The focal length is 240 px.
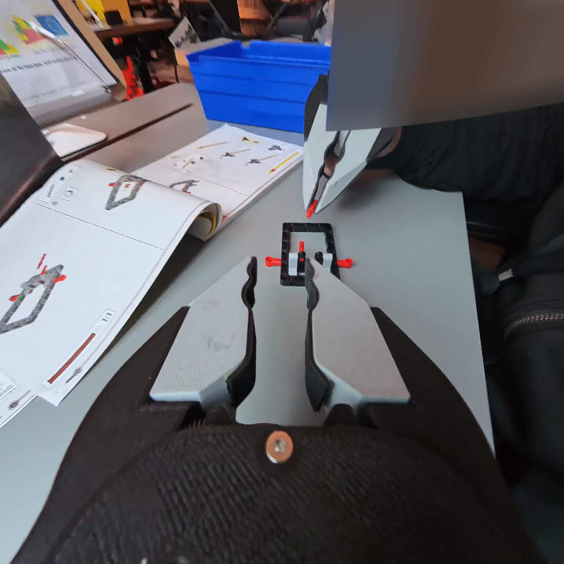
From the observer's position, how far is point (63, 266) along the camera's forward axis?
221 millimetres

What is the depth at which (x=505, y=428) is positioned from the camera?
16.2cm

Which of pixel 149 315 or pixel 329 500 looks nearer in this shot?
pixel 329 500

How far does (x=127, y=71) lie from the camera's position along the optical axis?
1580mm

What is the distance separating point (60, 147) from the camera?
0.413m

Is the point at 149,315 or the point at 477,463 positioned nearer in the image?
the point at 477,463

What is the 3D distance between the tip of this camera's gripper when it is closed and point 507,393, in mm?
191

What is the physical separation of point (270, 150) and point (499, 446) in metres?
0.446

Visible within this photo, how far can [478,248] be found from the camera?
382 millimetres

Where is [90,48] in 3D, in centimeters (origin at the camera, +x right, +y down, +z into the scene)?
(-31.3, -38.1, 38.6)

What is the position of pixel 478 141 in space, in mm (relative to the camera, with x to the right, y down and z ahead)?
(240, -171, 288)

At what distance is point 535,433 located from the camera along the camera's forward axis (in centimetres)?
15.2

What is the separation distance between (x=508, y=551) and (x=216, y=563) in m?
0.048

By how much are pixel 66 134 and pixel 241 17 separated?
0.736m

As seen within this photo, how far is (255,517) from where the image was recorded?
4.1 cm

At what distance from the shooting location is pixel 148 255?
213 millimetres

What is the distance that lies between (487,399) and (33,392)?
12.33 inches

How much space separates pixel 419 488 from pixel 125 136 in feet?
2.010

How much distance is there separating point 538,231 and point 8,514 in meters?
0.436

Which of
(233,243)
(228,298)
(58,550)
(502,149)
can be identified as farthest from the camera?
(502,149)

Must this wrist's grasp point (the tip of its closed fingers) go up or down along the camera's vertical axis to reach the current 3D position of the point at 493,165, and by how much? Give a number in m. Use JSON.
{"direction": "up", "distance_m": 0.130}

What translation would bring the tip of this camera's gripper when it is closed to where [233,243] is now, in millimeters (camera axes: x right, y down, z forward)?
(-54, -28, 111)

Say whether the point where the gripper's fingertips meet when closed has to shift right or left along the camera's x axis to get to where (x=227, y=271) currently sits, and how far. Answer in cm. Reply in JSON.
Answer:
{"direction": "left", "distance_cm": 5.5}

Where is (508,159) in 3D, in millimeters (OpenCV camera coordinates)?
(276, -150, 289)

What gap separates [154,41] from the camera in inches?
65.38

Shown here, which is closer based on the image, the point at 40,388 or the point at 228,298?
the point at 228,298

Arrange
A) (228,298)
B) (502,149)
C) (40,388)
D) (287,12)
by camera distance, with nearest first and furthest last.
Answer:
(228,298) → (40,388) → (502,149) → (287,12)
